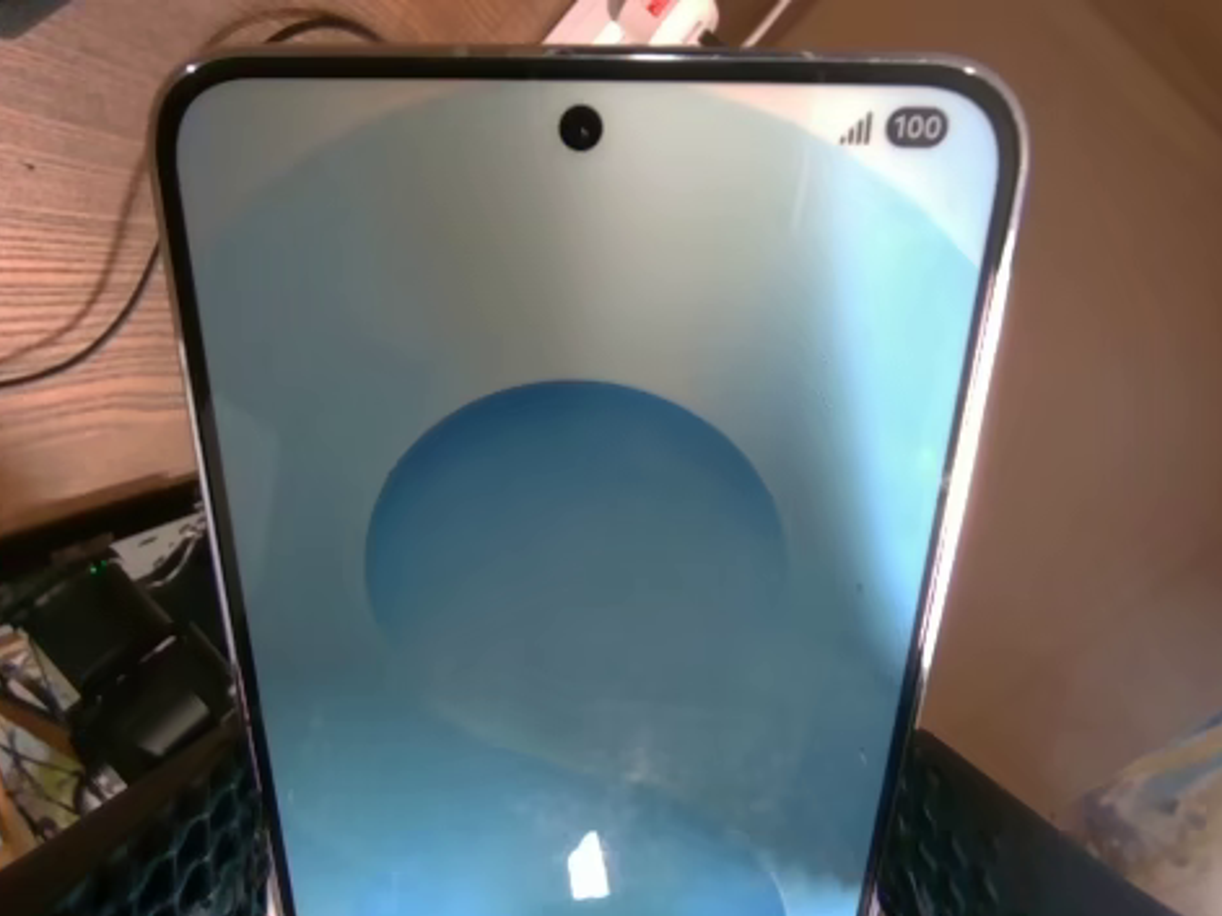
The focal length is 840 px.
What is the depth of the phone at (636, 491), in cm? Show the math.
Actual span ≈ 7.2 cm
Edge pixels: (206, 491), (963, 491)
Apparent span = 963 - 206 = 757 px
Depth = focal length × actual span / apparent span = 840 × 7.2 / 757 = 8.0 cm
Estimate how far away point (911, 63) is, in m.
0.066
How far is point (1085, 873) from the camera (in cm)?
6.3
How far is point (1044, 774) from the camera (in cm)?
92.6
